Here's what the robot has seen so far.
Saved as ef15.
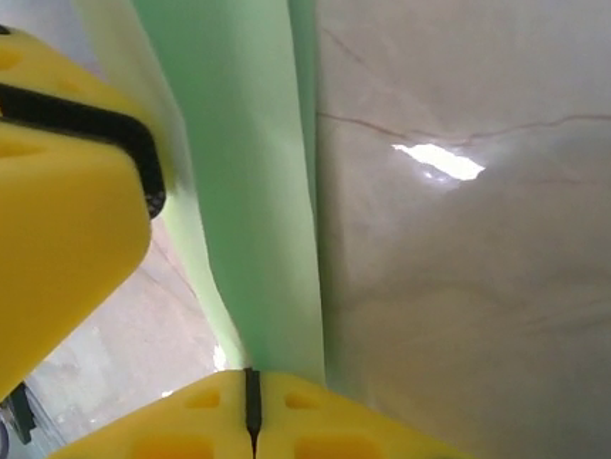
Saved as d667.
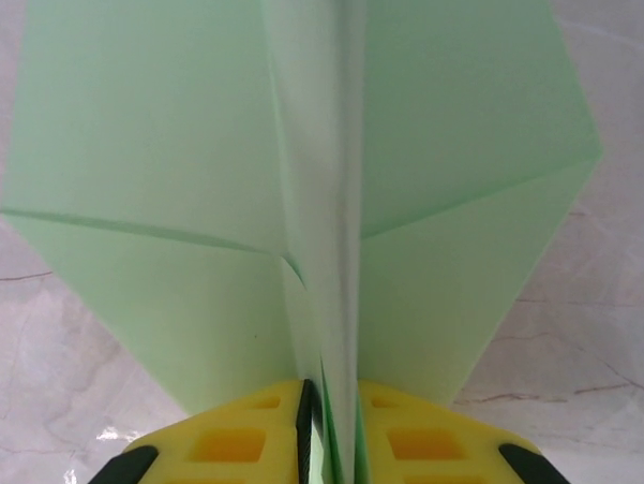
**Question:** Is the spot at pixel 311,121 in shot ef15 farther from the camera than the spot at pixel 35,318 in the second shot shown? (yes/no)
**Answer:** No

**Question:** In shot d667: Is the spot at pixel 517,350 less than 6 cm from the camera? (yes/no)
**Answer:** No

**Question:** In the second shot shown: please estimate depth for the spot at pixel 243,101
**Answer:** 7.7 cm

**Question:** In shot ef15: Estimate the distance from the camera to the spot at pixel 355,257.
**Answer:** 8.1 cm

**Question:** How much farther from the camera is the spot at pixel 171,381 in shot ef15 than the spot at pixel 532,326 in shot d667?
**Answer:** 7.3 cm

